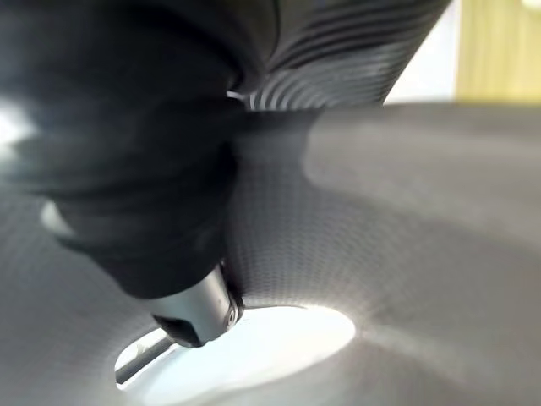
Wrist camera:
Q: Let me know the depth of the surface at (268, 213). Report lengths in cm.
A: 6.8 centimeters
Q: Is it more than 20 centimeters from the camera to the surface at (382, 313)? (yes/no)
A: no
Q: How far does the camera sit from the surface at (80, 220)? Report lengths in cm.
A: 4.8 centimeters
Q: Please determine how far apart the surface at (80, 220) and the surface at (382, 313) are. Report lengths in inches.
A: 3.8 inches
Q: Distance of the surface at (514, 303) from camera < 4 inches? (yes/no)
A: yes
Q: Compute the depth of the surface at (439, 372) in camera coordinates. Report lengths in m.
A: 0.090 meters
